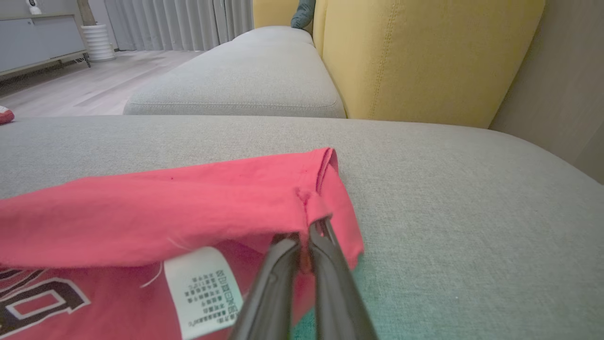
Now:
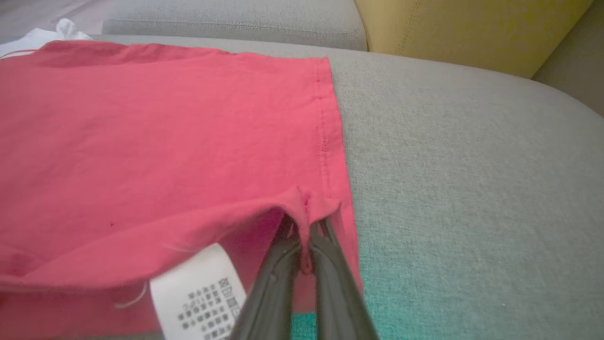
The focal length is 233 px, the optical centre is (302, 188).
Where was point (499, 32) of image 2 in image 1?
[449, 95]
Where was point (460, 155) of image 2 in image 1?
[415, 187]
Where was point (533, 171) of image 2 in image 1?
[479, 196]
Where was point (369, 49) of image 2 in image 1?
[347, 116]
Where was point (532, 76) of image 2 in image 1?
[488, 126]
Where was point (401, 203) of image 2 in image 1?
[366, 224]
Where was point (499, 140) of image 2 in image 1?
[449, 174]
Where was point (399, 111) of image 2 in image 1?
[365, 159]
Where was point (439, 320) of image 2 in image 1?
[400, 311]
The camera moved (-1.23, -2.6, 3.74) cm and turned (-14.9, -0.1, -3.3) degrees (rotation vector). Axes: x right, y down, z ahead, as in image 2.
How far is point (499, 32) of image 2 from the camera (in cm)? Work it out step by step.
Same point in image 1: (449, 95)
Lens distortion: too large to triangulate
Depth by eye ≈ 36.6 cm
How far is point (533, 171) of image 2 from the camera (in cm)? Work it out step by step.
Same point in image 1: (479, 196)
Lens distortion: too large to triangulate
Depth by eye ≈ 17.7 cm
